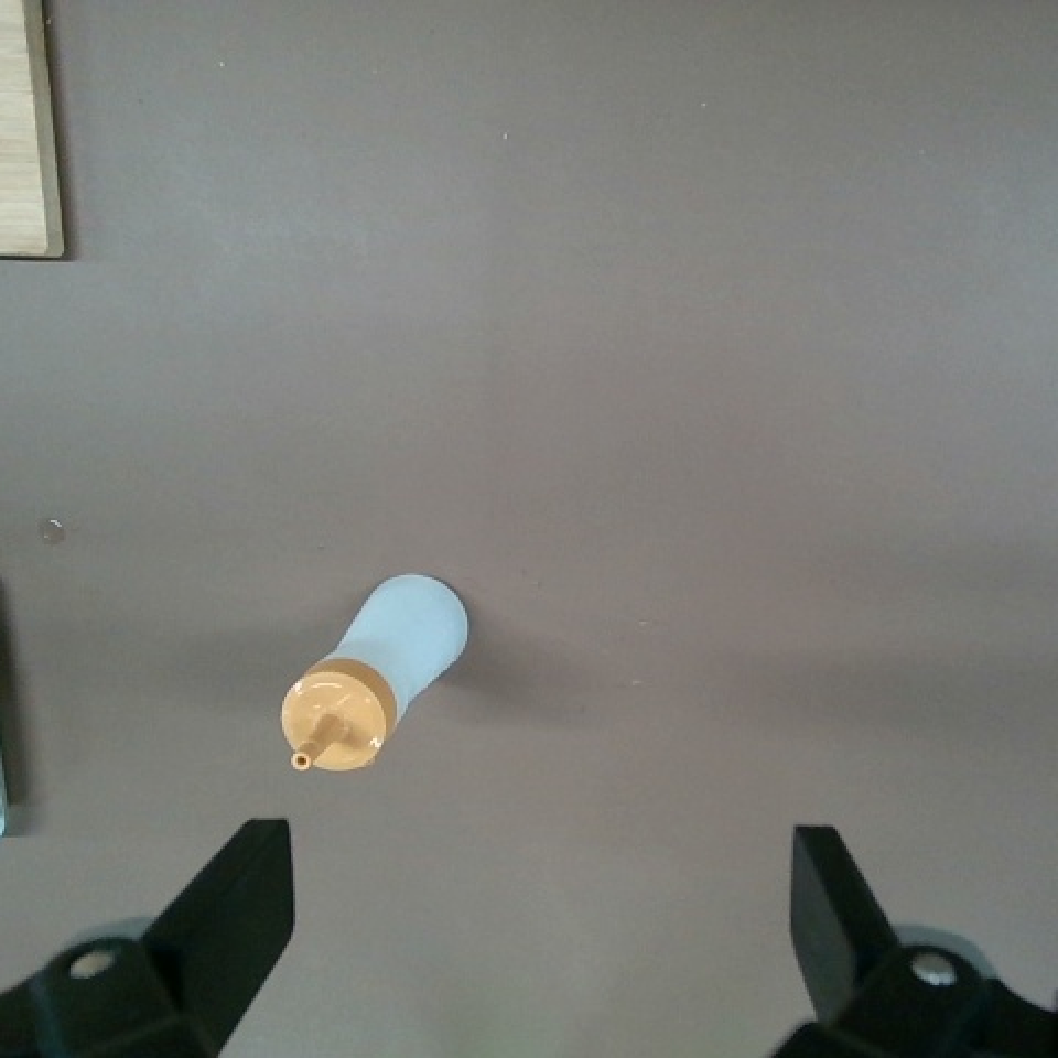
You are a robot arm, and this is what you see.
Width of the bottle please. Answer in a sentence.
That'd be about 48 mm.
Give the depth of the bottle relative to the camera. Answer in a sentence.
Its depth is about 484 mm.
